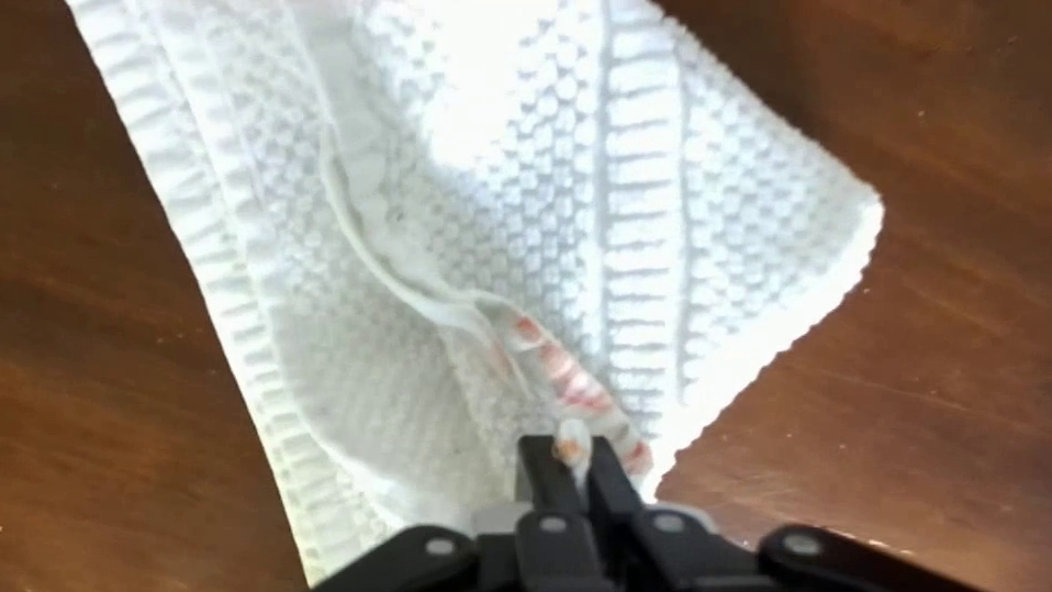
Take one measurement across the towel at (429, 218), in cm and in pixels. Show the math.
Actual size ~ 12.1 cm
Opposite edges: (209, 311), (745, 86)
Size in pixels = sqrt((745 - 209)**2 + (311 - 86)**2) = 581 px
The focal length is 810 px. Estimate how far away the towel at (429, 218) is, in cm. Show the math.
Distance from the camera = focal length * actual size / size in pixels = 810 * 12.1 / 581 = 16.9 cm
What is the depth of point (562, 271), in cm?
17.0
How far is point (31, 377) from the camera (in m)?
0.194
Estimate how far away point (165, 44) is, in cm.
16.1
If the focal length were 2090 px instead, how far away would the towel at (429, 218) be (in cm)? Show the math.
Distance from the camera = focal length * actual size / size in pixels = 2090 * 12.1 / 581 = 43.5 cm
